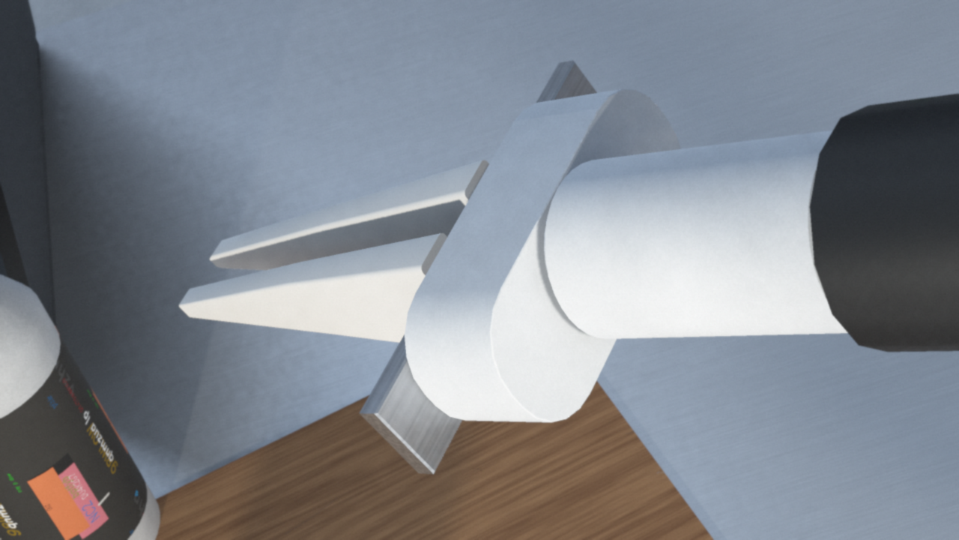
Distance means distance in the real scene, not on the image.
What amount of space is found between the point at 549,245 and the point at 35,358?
0.32 m

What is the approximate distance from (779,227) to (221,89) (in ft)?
2.21

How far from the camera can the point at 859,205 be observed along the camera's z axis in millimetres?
305

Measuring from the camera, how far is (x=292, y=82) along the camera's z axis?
0.94m

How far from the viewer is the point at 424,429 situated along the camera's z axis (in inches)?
14.91

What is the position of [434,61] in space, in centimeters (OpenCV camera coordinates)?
(-2.5, -11.8, 92.2)

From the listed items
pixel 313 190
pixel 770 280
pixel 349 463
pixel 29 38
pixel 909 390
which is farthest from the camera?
pixel 29 38

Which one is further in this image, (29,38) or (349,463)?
(29,38)

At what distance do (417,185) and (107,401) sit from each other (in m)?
0.40

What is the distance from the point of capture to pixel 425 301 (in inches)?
14.73

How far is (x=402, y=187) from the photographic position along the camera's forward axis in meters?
0.43

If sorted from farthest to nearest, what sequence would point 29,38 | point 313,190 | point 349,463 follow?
point 29,38 > point 313,190 > point 349,463

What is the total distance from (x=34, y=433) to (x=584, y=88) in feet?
1.00

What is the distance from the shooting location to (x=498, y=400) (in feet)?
1.20

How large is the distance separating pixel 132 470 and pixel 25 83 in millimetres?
311

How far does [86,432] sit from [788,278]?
0.40m

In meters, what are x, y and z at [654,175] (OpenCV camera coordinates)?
(0.037, -0.020, 0.351)

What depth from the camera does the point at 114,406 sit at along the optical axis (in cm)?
77.3

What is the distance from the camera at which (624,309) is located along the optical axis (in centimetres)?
35.7

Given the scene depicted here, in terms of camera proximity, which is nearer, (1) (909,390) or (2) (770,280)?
(2) (770,280)

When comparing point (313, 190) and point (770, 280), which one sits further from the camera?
point (313, 190)

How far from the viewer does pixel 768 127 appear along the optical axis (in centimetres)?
80.5

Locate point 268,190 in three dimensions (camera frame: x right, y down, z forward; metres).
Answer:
(-0.112, -0.042, 0.871)
